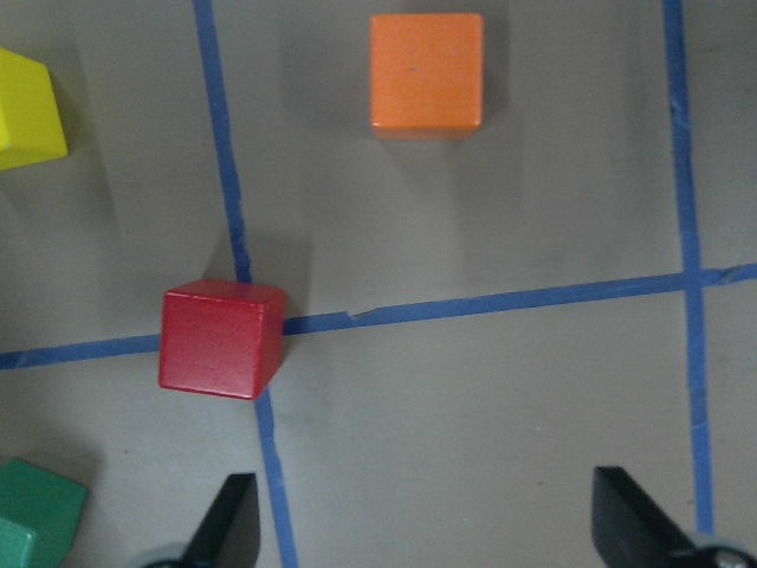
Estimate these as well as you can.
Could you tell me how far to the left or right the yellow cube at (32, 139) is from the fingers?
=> Should be 183 millimeters to the left.
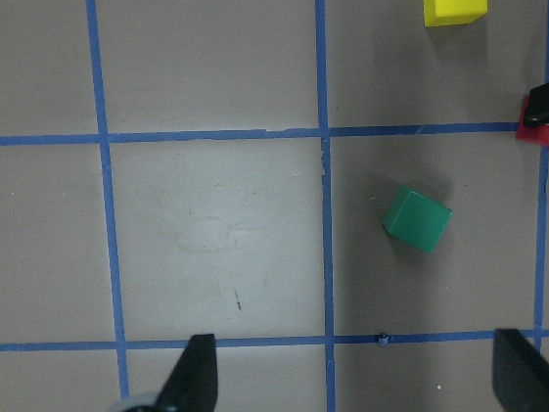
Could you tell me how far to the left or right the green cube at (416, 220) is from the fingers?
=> Should be 85 millimeters to the right.
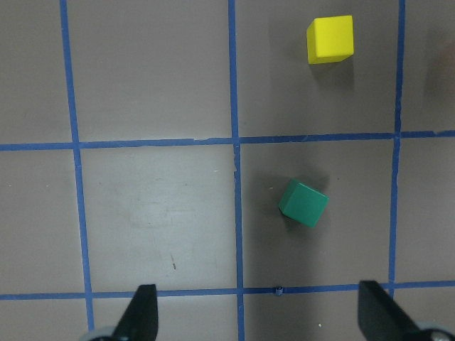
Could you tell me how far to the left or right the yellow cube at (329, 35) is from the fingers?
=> Should be 115 millimeters to the right.
